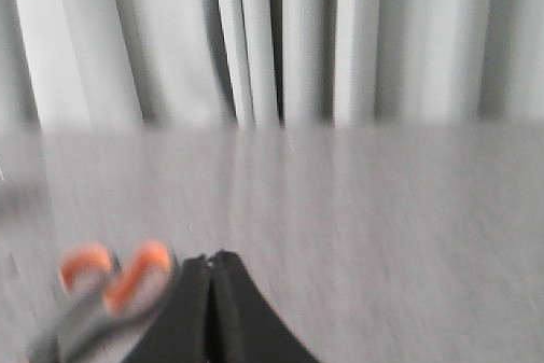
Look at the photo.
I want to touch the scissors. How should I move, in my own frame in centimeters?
left 5.8, then down 10.7, then forward 13.8

